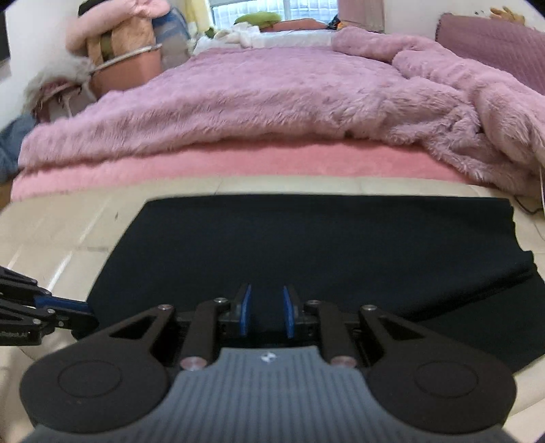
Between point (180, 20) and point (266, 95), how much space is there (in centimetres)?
207.1

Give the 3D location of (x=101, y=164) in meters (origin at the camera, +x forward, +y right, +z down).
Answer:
(0.456, -0.364, -0.140)

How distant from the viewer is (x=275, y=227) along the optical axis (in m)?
0.220

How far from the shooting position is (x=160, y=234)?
0.777ft

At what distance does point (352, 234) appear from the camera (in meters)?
0.200

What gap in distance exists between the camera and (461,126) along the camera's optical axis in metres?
0.298

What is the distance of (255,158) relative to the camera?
1.284 ft

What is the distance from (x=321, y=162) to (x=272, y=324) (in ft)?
0.930

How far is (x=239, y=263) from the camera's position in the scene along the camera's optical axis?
0.194 metres

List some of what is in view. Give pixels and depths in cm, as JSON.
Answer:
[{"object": "basket", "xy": [126, 68], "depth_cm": 141.5}]

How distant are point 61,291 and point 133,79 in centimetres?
192.4

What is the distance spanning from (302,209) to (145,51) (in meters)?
2.020

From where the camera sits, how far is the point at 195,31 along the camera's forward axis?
1.704 metres

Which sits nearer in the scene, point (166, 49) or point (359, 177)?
point (359, 177)

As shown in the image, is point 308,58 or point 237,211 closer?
point 237,211

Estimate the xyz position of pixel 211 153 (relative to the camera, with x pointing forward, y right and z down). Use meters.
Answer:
(0.409, -0.097, -0.126)

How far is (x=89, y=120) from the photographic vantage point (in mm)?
442

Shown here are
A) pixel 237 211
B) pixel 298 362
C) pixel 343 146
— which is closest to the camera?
pixel 298 362
